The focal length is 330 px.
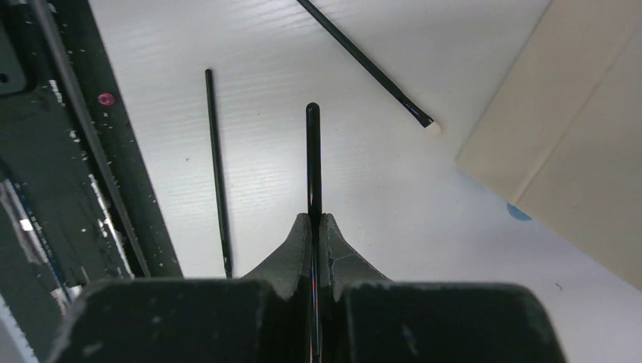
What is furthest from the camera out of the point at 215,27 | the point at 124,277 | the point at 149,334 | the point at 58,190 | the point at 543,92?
the point at 124,277

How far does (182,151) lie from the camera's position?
0.785 ft

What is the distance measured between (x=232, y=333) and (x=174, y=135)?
0.232 m

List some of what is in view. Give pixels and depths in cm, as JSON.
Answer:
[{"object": "thin black stick", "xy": [313, 162], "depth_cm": 14.0}, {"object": "pale wooden chest", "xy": [575, 150], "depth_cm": 13.9}, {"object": "white table", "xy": [302, 46], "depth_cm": 21.6}, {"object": "white-tipped stick", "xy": [372, 68], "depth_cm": 21.7}]

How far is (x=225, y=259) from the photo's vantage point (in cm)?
26.3

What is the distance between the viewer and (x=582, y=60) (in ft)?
0.513

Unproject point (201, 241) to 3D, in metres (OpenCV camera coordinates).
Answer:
(-0.094, 0.047, 0.261)

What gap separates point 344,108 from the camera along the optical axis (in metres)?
0.228

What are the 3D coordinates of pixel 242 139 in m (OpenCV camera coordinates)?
(-0.055, -0.031, 0.236)

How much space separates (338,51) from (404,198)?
0.380 feet

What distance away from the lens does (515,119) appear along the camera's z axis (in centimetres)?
18.8

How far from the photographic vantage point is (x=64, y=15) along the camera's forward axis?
22.0cm

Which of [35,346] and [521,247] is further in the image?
[35,346]

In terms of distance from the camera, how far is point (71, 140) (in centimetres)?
23.6

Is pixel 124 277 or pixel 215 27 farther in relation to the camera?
pixel 124 277

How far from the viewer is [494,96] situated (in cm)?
22.2

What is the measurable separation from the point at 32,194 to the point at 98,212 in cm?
4.9
